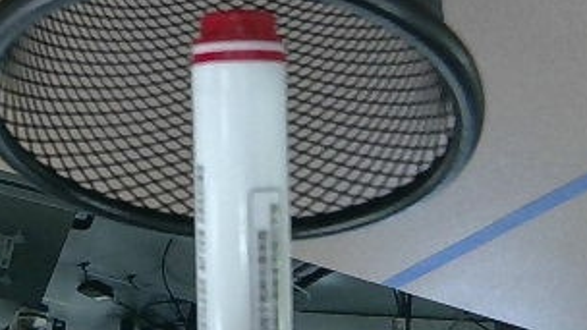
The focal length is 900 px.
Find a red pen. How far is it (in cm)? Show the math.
Location: (242, 278)
Edge pixels: (195, 280), (290, 278)
Span in the image = sqrt((290 - 195)^2 + (280 - 278)^2) = 95 px
Real span ≈ 1.5 cm
Distance = focal length * real span / span in the image = 900 * 1.5 / 95 = 14.2 cm
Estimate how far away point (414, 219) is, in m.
0.417
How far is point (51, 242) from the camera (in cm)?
177.7
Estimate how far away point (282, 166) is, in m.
0.138
